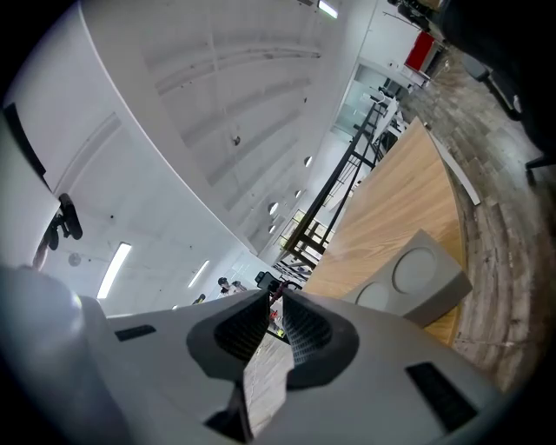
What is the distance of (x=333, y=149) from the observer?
18.112 ft

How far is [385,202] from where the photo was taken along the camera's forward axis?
18.39 inches

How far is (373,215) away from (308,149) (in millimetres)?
6942

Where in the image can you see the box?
(416,279)

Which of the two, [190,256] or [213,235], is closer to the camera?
[190,256]

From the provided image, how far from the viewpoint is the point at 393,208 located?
38.7 cm

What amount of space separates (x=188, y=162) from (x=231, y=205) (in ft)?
13.092

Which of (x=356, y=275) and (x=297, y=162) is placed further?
(x=297, y=162)

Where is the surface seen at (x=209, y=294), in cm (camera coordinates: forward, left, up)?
(477.7, 279.5, -283.0)

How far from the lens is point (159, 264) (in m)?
3.116

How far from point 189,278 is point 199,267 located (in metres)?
0.656

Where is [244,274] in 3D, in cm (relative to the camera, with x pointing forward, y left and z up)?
(517.0, 134.0, -198.3)

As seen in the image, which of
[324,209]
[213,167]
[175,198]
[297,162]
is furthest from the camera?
[324,209]

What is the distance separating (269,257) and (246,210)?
335.6 centimetres

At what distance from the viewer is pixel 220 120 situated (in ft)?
7.444

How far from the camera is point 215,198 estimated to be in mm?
1682

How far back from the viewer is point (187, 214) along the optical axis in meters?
3.191

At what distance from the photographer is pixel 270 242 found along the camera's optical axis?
787.4 centimetres
